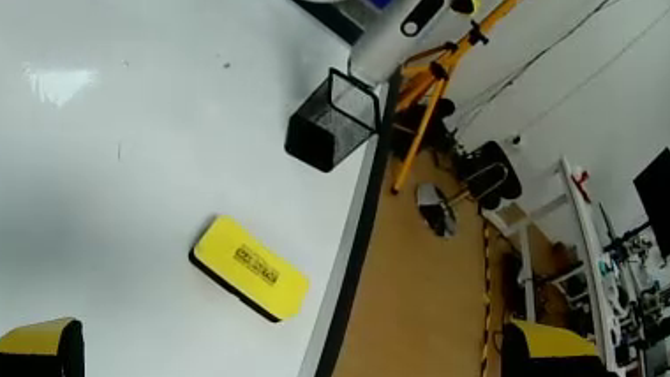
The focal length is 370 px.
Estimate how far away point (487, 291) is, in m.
1.992
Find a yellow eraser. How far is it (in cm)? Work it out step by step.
Position in the image: (235, 259)
Opposite edges: (204, 234), (299, 308)
Span in the image = sqrt((299 - 204)**2 + (308 - 234)**2) = 120 px
Physical span ~ 11.2 cm
Distance from the camera = focal length * physical span / span in the image = 370 * 11.2 / 120 = 34.5 cm
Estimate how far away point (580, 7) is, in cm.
179.9
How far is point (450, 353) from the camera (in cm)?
154.4
